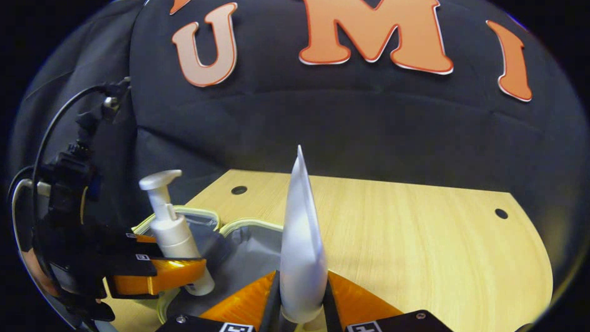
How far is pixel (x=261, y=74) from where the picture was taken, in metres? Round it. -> 0.48 m
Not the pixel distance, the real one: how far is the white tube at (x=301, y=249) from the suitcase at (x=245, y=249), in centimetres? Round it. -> 30 cm
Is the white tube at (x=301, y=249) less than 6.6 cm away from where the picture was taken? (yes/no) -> no
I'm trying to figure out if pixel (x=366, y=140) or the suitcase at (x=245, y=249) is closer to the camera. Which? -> the suitcase at (x=245, y=249)
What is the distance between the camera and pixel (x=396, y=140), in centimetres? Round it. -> 49 cm
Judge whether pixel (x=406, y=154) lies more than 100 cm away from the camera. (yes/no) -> no
